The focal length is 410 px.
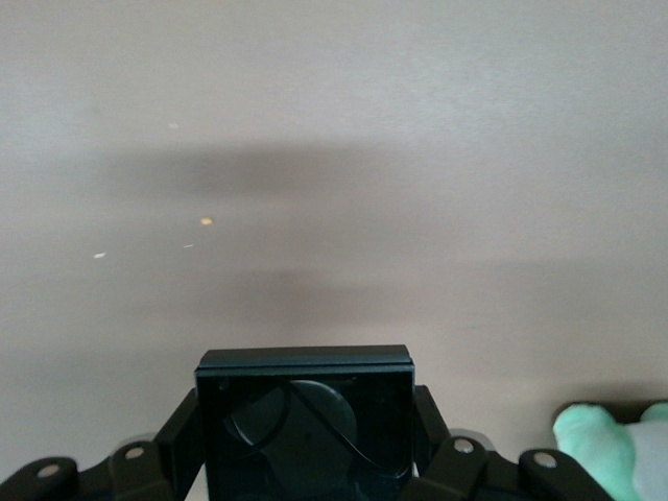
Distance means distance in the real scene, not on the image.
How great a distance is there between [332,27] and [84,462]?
0.384m

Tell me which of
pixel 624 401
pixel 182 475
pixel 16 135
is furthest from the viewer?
pixel 624 401

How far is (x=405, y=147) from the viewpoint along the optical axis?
25.3cm

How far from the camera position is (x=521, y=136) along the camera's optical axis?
249mm

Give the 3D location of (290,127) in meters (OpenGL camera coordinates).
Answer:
(-0.029, 0.078, -0.252)

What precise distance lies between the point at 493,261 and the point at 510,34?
13.9 cm

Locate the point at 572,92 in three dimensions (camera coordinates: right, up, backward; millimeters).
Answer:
(142, 96, -241)

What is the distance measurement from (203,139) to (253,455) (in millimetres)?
193

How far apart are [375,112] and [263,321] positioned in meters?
0.162

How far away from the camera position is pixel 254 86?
246mm

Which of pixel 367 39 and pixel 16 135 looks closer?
pixel 367 39

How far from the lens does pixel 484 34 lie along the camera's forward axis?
23.4 cm

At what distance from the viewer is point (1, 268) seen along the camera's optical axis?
285mm

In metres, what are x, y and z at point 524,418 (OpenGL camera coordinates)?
(0.144, -0.127, -0.306)

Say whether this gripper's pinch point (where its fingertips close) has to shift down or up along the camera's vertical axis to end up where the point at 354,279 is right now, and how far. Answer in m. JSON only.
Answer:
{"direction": "up", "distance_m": 0.041}

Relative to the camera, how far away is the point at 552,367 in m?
0.294

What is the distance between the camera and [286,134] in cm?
25.3

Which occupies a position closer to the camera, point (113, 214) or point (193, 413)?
point (193, 413)

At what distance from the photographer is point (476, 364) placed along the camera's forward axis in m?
0.295

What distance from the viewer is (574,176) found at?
0.836 ft

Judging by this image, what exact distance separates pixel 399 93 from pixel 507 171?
8.5 centimetres

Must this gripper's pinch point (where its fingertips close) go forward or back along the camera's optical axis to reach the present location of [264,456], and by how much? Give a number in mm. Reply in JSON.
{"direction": "back", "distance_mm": 25}

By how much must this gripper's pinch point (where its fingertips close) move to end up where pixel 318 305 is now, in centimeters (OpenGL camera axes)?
(-0.2, 2.2, -12.2)

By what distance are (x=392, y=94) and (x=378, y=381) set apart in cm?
17.8

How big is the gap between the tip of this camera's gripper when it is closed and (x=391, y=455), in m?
0.040

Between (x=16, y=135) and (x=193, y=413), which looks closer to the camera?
(x=193, y=413)

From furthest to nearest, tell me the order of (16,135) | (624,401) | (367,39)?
(624,401) → (16,135) → (367,39)
